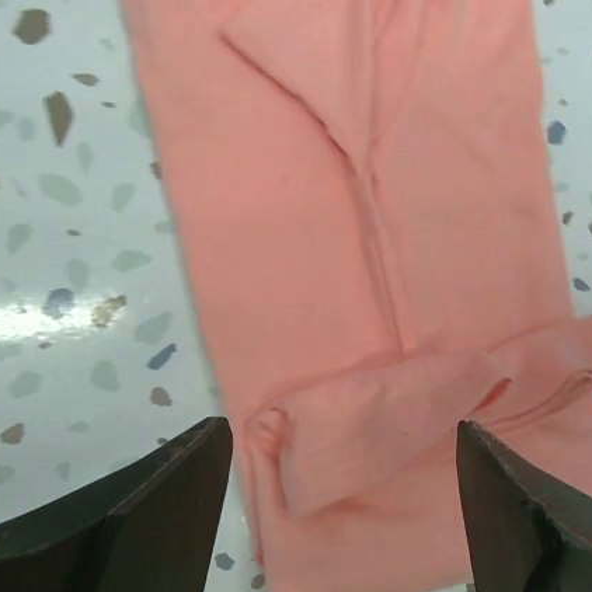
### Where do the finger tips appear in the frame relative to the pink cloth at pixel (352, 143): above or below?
below

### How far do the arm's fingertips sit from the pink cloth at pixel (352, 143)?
about 20.0 cm

